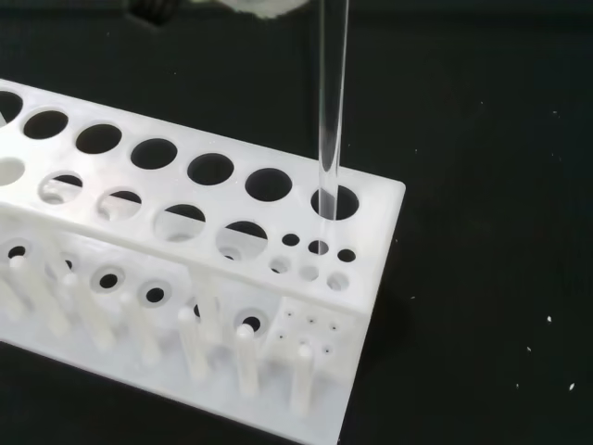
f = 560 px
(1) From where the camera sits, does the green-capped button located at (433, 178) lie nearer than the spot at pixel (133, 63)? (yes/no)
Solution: No green-capped button in this image
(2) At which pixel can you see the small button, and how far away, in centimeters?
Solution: No small button in this image
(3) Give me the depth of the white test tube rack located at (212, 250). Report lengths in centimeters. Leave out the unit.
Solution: 23.3
